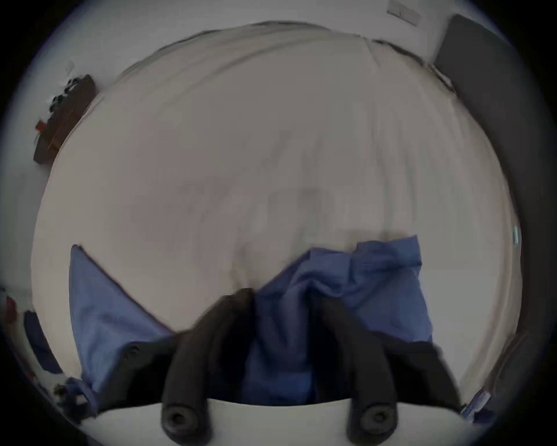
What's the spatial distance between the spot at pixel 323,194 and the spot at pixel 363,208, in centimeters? roughly 3 centimeters
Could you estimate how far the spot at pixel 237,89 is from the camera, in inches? Around 6 inches.
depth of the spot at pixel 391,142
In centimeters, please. That's 14 centimeters.
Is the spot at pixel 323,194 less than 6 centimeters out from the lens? nope
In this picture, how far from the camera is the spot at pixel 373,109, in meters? That's 0.15 meters.
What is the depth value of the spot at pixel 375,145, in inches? It's about 5 inches away.
